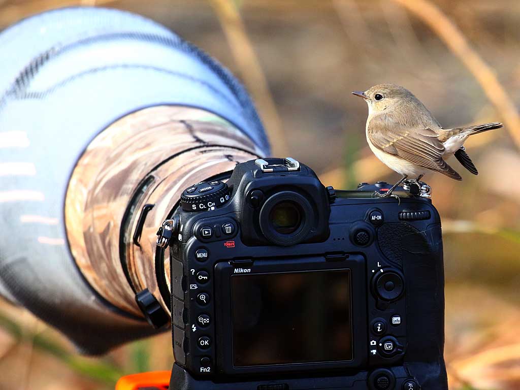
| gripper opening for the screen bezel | 8.1cm |
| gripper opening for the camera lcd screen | 6.4cm |
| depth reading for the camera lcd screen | 66.7cm |
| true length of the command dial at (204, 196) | 2.7cm |
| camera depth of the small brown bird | 75.3cm |
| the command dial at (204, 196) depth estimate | 66.7cm |
